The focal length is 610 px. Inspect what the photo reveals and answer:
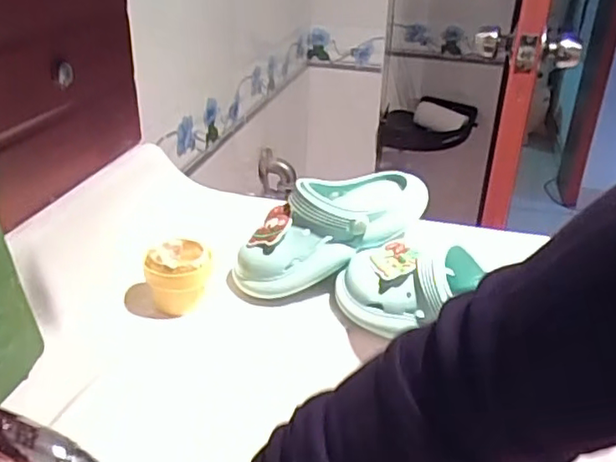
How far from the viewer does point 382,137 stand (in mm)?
1621

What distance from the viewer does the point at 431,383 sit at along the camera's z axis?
0.265 metres

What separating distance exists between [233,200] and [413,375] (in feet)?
1.383

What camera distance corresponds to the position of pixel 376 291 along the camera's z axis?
0.532m

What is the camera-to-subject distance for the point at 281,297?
56.6cm

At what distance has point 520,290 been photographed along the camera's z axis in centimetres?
24.4

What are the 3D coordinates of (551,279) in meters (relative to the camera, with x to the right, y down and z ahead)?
(0.092, 0.018, 0.230)

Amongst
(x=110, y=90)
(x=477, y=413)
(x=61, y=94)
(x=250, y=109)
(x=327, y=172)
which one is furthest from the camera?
(x=327, y=172)

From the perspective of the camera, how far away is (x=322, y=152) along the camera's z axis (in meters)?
1.551

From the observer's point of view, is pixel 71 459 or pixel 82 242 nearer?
pixel 71 459

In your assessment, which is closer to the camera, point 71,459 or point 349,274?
point 71,459

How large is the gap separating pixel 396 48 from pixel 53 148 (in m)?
1.352

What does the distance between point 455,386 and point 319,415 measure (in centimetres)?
8.4

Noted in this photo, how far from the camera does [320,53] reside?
5.043 feet

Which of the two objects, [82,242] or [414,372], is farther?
[82,242]

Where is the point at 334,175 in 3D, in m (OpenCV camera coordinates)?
(0.071, -0.149, 1.646)

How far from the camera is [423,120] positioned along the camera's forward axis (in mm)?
1644

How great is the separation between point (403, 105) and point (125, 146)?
129.9cm

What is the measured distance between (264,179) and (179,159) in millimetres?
433

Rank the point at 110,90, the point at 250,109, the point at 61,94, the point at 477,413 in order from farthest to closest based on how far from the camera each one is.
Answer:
the point at 250,109 > the point at 110,90 > the point at 61,94 > the point at 477,413

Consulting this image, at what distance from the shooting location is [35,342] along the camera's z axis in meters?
0.469

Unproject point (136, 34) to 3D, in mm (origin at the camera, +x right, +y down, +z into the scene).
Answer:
(-438, -500, 1576)

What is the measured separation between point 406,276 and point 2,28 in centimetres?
36.0
